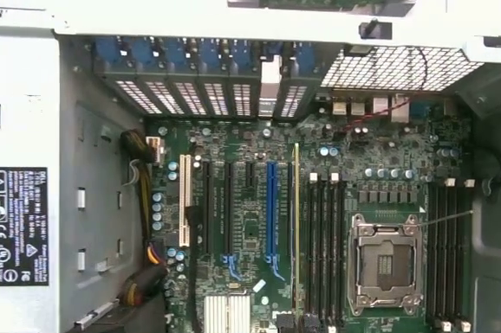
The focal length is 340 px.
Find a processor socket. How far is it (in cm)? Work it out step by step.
Location: (385, 252)
Endpoints: (385, 224), (385, 306)
Apparent span = 306 − 224 = 82 px
Actual span ≈ 8.2 cm
Depth = focal length × actual span / apparent span = 340 × 8.2 / 82 = 34.0 cm
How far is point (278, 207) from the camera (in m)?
0.336
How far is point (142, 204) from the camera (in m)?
0.316
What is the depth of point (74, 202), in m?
0.199
